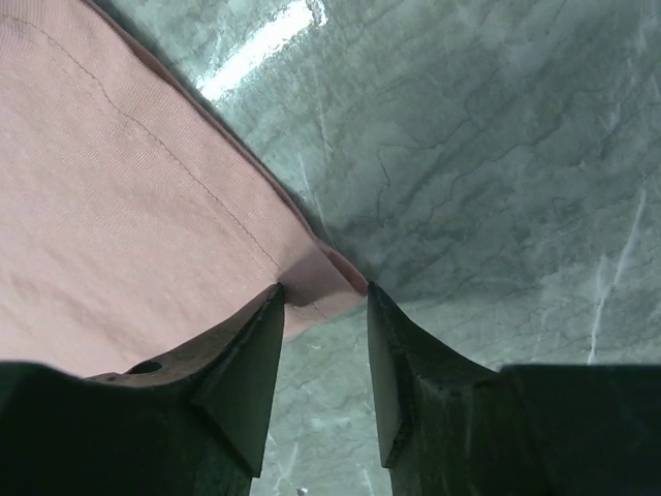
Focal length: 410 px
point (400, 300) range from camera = 14.9 cm
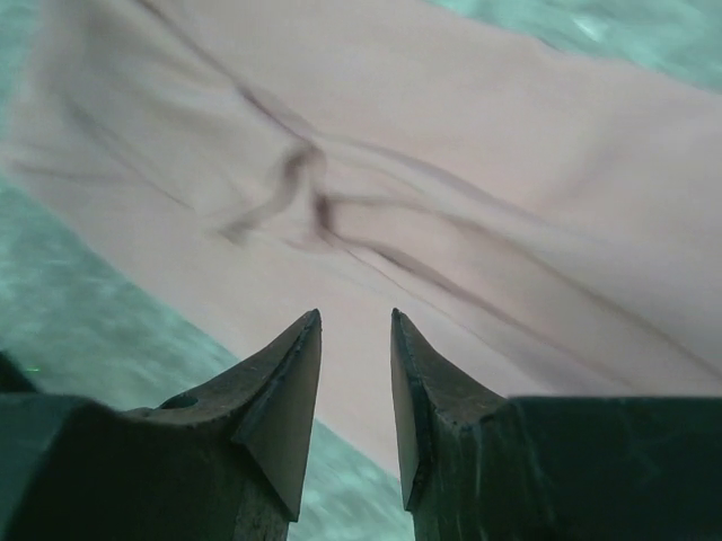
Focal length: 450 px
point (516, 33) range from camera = 20.3 cm
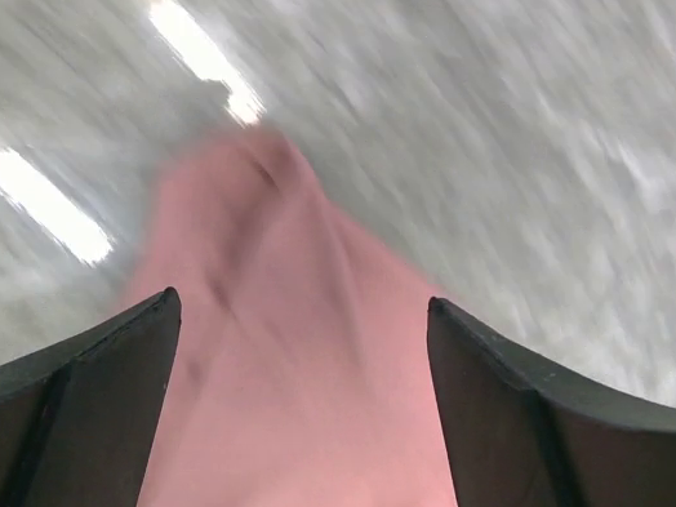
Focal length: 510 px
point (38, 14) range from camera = 21.0 cm
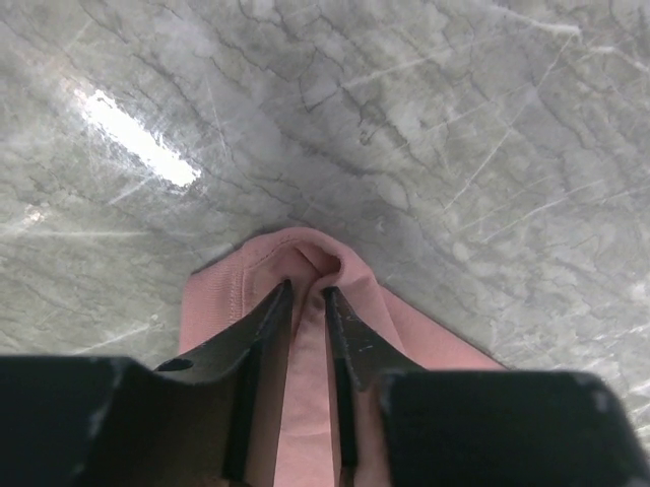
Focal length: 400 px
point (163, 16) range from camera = 10.8 cm
